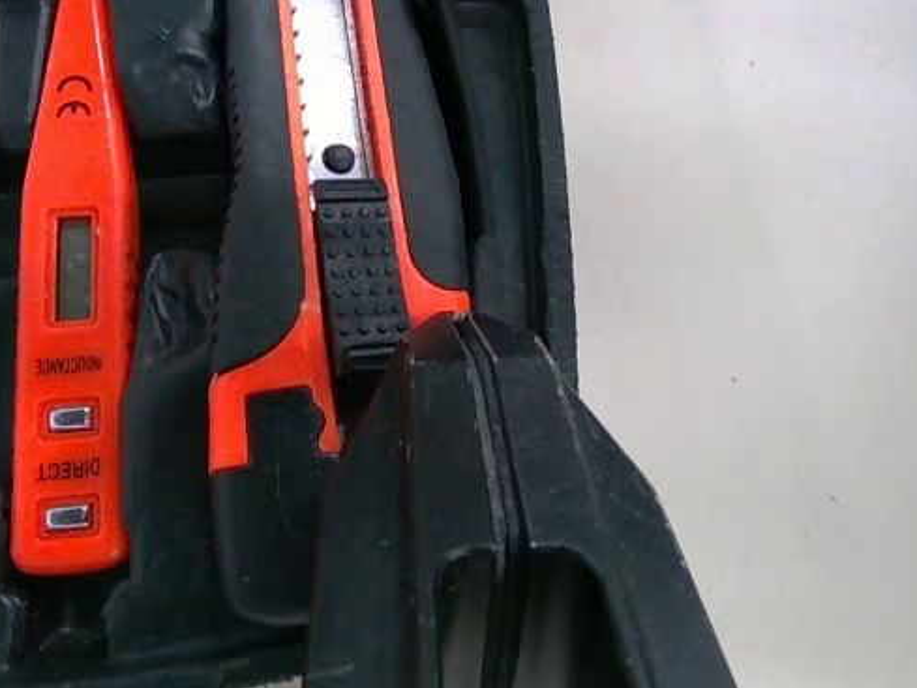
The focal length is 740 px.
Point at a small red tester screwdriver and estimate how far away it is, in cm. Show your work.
Location: (74, 299)
Endpoints: (20, 222), (136, 226)
Apparent size = √((136 - 20)² + (226 - 222)²) = 116 px
Actual size ≈ 1.7 cm
Depth = focal length × actual size / apparent size = 740 × 1.7 / 116 = 10.8 cm
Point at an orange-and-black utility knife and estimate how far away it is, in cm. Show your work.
Location: (334, 205)
Endpoints: (225, 232), (463, 240)
Apparent size = √((463 - 225)² + (240 - 232)²) = 238 px
Actual size ≈ 3.4 cm
Depth = focal length × actual size / apparent size = 740 × 3.4 / 238 = 10.6 cm
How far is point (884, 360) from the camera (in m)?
0.124
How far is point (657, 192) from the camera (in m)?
0.131
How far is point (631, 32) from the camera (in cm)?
13.9
